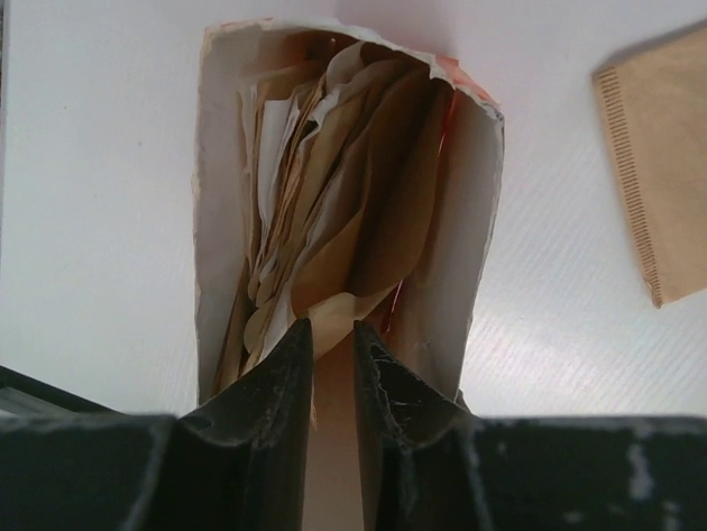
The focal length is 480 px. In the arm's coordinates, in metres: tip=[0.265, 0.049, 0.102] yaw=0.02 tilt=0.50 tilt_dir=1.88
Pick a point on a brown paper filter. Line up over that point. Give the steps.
Brown paper filter: pixel (703, 100)
Where the gripper would land: (362, 233)
Error right in the image ≈ 0.134 m
Error up in the image ≈ 0.063 m
Image right, in the arm's axes = (cos(yaw), sin(yaw)) = (cos(0.02), sin(0.02)) = (1.000, 0.020)
Image up, in the arm's axes = (-sin(yaw), cos(yaw)) = (-0.020, 1.000)
Move = error right * image right + error up * image up = 0.134 * (1.000, 0.020) + 0.063 * (-0.020, 1.000) = (0.133, 0.066) m
Target = tip + move = (0.265, 0.049) + (0.133, 0.066) = (0.398, 0.115) m
Distance to move = sqrt(0.133^2 + 0.066^2) = 0.148 m
Lined up to begin with (within 0.02 m)? 0.148 >= 0.02, so no
